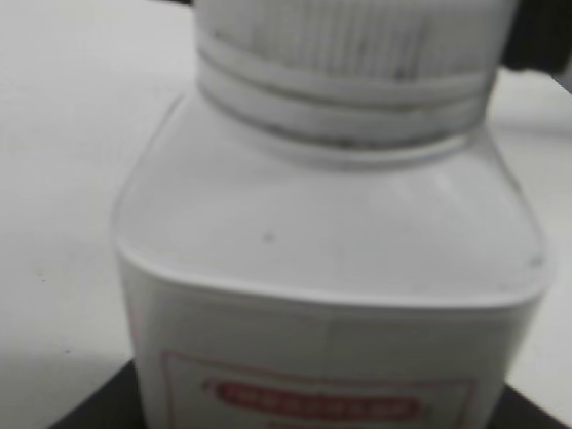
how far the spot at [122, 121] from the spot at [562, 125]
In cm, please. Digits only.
28

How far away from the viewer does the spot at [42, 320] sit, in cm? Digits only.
16

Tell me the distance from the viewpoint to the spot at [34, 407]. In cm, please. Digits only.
14

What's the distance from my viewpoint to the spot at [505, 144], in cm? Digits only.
31

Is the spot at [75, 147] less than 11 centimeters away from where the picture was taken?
no

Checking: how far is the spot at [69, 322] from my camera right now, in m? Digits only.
0.17

